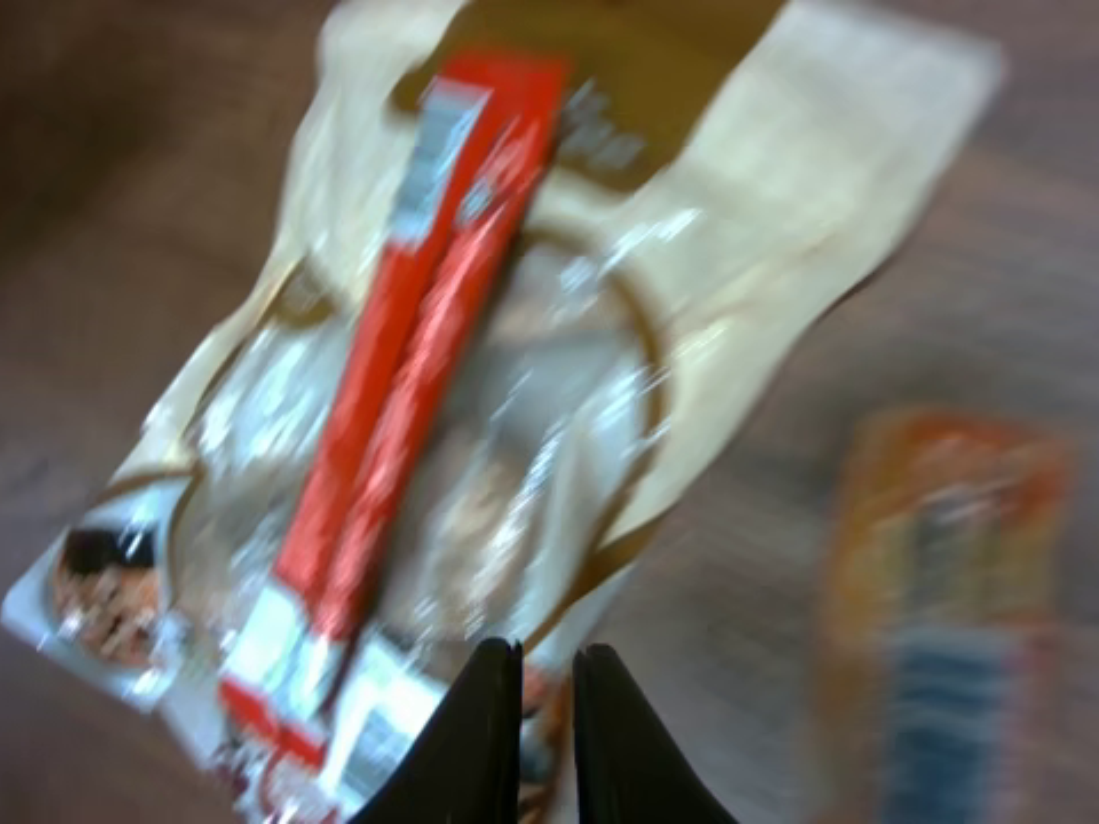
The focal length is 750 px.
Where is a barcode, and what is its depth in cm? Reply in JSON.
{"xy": [452, 101], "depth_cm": 15.3}
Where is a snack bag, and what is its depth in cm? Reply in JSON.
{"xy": [761, 127], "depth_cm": 14.3}
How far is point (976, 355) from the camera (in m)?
0.139
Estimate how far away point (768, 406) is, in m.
0.155
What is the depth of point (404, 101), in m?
0.165
